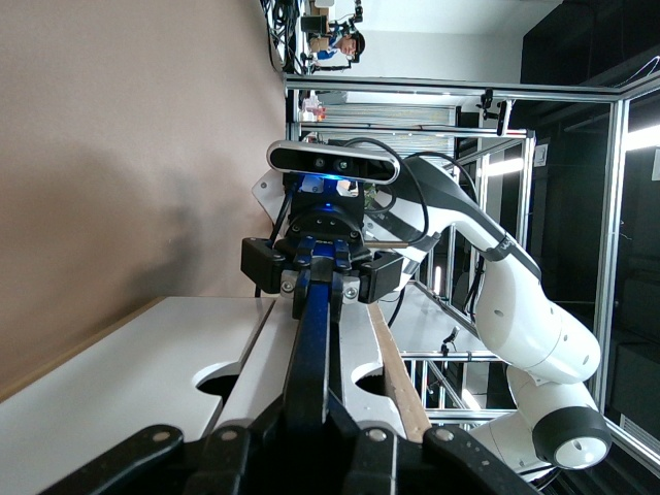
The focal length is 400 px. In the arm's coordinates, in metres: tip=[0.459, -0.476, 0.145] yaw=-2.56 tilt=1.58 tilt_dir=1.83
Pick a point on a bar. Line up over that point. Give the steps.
Bar: pixel (319, 329)
Where the gripper would land: (308, 403)
Offset right in the image ≈ 0.020 m
Offset up in the image ≈ -0.024 m (measured in the arm's xy plane; from this camera angle, the point appears above the landing spot)
Image right, in the arm's axes = (cos(yaw), sin(yaw)) = (cos(-2.56), sin(-2.56)) = (-0.836, -0.549)
Image up, in the arm's axes = (-sin(yaw), cos(yaw)) = (0.549, -0.836)
Move = offset right * image right + offset up * image up = 0.020 * (-0.836, -0.549) + (-0.024) * (0.549, -0.836) = (-0.030, 0.009) m
Target = tip + move = (0.459, -0.476) + (-0.030, 0.009) = (0.429, -0.467) m
Length of the move = sqrt((-0.030)^2 + 0.009^2) = 0.031 m
Lined up before moving (within 0.02 m)? 0.031 >= 0.02, so no
